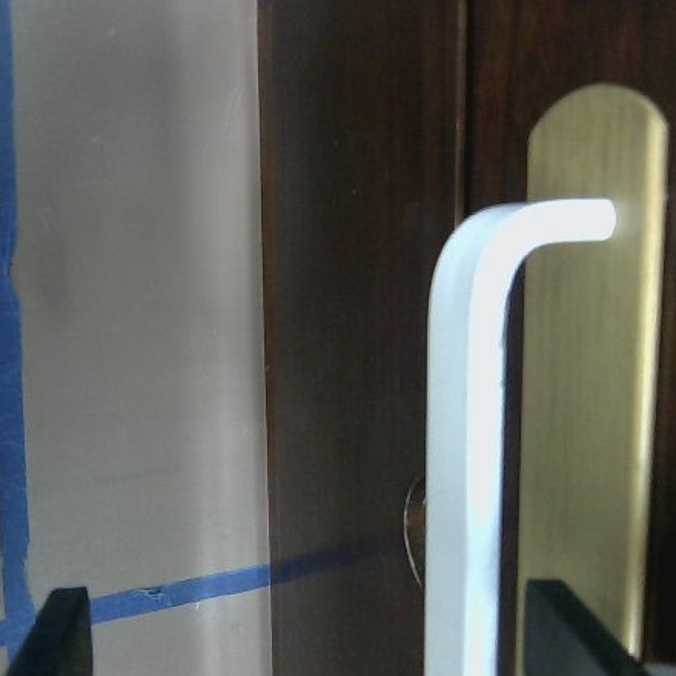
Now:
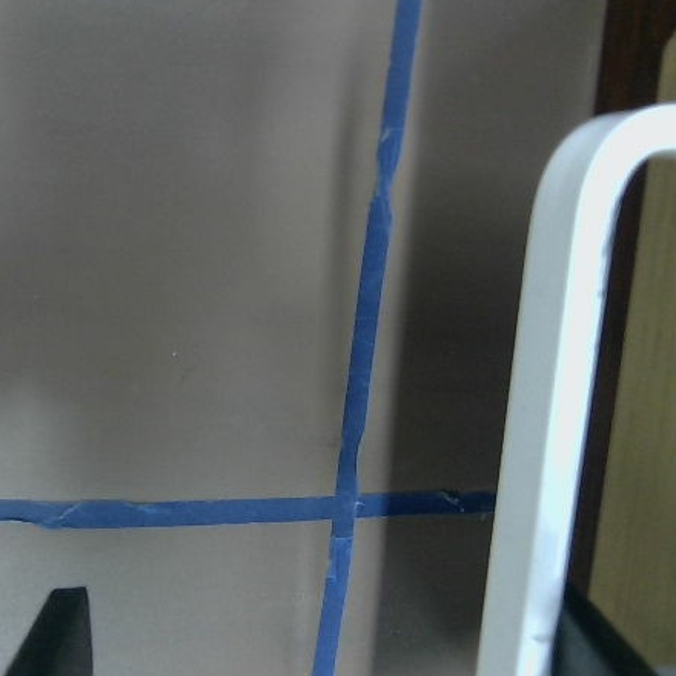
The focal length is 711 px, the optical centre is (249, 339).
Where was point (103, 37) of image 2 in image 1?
out of view
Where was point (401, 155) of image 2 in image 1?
[19, 233]
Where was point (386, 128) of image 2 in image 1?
out of view
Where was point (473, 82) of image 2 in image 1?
[95, 143]
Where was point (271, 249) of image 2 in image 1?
out of view
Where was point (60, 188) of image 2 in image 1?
out of view
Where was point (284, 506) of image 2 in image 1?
out of view
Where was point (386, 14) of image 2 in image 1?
out of view
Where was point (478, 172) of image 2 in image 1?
[120, 240]
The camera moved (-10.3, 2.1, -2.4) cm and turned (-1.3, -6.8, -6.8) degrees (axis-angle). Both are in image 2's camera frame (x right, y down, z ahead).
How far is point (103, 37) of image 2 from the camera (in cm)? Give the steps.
Match in image 1: out of view, so can't triangulate
Depth by eye ≈ 23.4 cm
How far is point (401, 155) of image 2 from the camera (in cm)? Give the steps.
Match in image 1: (19, 233)
Lens distortion: small
Corrected for the turn = (19, 233) rotated by (1.3, 6.8, 6.8) degrees = (123, 199)
Disparity in x = 123 - 401 = -278 px
Pixels from centre = 123 - 249 = -126 px
Depth = (focal length · move right - pixels from centre · move ahead) / disparity = (711 · (-10.3) - (-126) · (-2.4)) / (-278) = (-7323.3 - 302.4) / (-278) = -7625.7 / (-278) = 27.4 cm
